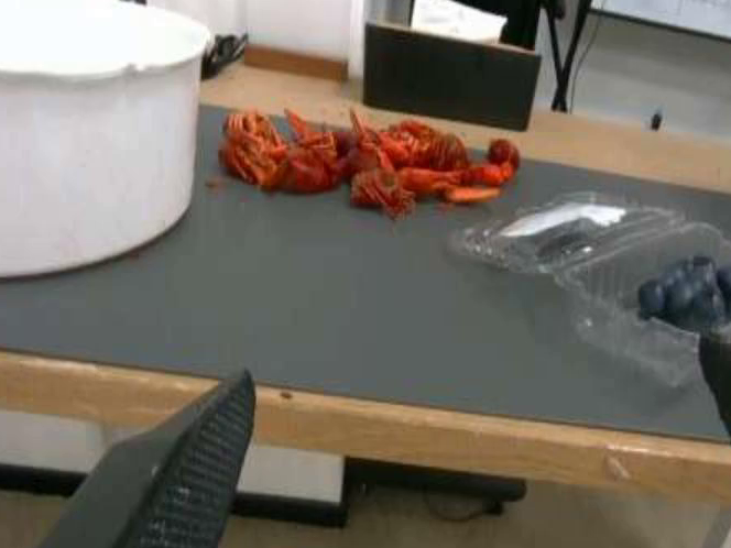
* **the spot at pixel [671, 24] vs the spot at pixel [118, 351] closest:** spot at pixel [118, 351]
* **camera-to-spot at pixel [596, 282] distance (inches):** 14.6
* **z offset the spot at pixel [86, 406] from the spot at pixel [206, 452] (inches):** 7.0
